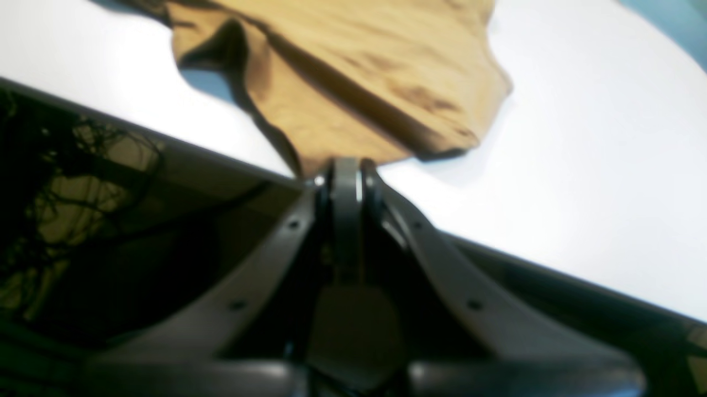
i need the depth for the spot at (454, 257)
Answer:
Around 7.2 centimetres.
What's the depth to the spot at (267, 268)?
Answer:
Looks like 6.8 centimetres.
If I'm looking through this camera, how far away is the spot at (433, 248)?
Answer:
Its depth is about 7.4 centimetres.
